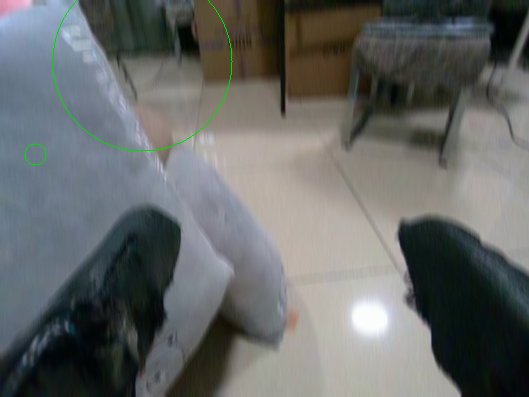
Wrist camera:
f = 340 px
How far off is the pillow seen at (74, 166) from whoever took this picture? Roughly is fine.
Maybe 0.26m.
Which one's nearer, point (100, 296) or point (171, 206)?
Point (100, 296) is in front.
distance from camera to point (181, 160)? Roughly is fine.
That's 0.59m.
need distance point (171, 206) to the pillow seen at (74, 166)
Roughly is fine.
It's about 0.11m.
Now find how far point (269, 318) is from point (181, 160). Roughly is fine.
Close to 0.34m.
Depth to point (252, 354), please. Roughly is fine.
It's 0.66m away.
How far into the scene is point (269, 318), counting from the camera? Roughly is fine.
About 0.64m from the camera.
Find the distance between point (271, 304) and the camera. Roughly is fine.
Roughly 0.64m.
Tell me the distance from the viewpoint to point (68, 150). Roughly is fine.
Around 0.26m.
